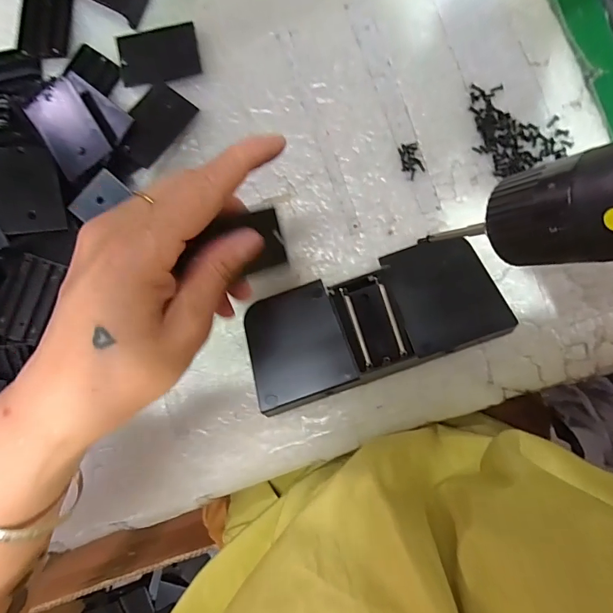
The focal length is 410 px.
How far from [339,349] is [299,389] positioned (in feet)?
0.119

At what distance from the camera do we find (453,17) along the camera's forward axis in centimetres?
27.8

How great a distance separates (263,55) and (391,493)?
28.8 cm

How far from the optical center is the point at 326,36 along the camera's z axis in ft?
0.931

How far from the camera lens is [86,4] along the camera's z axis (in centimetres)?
29.2

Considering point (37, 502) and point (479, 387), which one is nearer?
point (37, 502)

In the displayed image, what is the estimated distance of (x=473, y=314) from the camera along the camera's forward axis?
0.262m

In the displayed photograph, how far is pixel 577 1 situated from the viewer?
0.934ft

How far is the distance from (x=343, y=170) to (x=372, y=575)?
0.232 meters

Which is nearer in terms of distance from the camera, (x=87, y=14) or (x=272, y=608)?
(x=272, y=608)

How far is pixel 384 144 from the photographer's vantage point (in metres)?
0.280

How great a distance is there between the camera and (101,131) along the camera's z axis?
26.3cm

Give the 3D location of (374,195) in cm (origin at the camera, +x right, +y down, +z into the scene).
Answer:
(4.7, -7.6, 28.1)

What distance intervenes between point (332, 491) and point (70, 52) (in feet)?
1.101

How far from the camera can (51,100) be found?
0.263 m

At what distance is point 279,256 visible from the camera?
0.694 feet

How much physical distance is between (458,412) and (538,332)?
0.241 feet

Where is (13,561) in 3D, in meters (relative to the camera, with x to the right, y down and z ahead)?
(-0.128, 0.112, 0.180)

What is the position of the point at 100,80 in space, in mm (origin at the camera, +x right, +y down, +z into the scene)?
(-142, -156, 284)

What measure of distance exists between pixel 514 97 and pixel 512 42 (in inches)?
1.45
